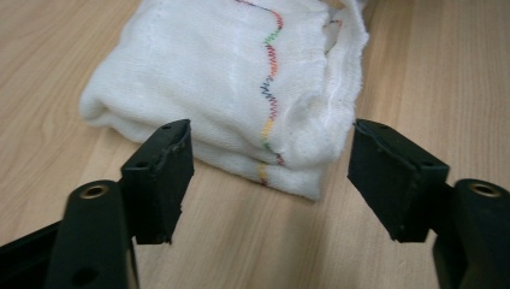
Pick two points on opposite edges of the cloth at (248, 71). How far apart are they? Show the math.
Physical size ≈ 13.5 cm
Edge pixels: (123, 29), (352, 106)
Apparent size = √((352 − 123)² + (106 − 29)²) = 242 px
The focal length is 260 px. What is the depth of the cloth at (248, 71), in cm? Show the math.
Distance = focal length × physical size ÷ apparent size = 260 × 13.5 ÷ 242 = 14.5 cm
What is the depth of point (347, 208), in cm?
13.0
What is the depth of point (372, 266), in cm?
11.8
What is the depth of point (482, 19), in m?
0.188
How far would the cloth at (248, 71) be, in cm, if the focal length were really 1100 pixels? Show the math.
Distance = focal length × physical size ÷ apparent size = 1100 × 13.5 ÷ 242 = 61.4 cm
